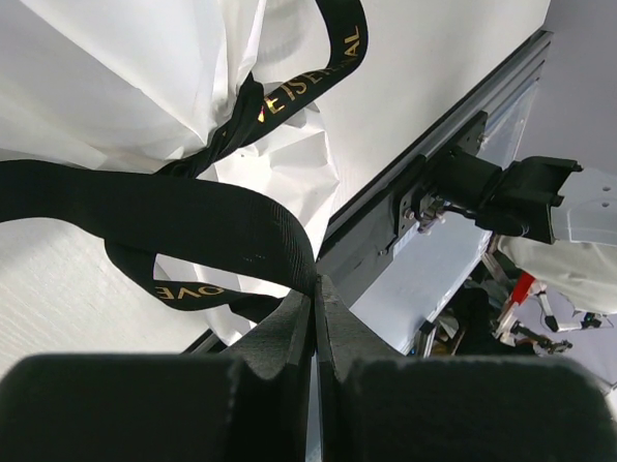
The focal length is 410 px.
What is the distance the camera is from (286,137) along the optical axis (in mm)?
200

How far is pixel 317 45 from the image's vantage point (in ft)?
0.824

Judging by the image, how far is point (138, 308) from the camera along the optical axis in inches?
9.54

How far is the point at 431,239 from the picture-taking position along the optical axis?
0.626 meters

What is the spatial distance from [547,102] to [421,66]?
43.4 cm

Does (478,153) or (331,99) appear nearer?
(331,99)

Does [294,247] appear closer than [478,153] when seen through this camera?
Yes

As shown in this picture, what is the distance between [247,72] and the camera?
16.8cm

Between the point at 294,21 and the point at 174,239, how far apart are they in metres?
0.157

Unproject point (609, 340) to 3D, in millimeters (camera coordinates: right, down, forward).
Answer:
(2390, 871, 3130)

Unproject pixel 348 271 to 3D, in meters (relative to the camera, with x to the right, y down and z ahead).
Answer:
(0.043, 0.044, 0.441)

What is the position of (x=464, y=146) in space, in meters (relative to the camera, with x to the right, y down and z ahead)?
(0.200, -0.109, 0.516)

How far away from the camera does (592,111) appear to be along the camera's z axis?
0.629 metres

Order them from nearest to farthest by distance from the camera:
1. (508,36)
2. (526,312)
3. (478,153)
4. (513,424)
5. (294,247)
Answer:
1. (513,424)
2. (294,247)
3. (508,36)
4. (478,153)
5. (526,312)

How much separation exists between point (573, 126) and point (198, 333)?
2.251ft

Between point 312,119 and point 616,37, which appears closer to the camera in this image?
point 312,119

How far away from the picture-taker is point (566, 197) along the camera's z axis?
38.6 cm

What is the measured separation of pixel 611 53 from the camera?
1.853 feet

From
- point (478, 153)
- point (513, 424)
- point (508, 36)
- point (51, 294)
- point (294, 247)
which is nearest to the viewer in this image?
point (513, 424)

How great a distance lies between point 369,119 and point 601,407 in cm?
32.7

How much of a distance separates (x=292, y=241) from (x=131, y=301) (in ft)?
0.488

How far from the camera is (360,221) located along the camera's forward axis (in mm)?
411

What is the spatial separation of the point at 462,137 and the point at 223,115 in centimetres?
40.8
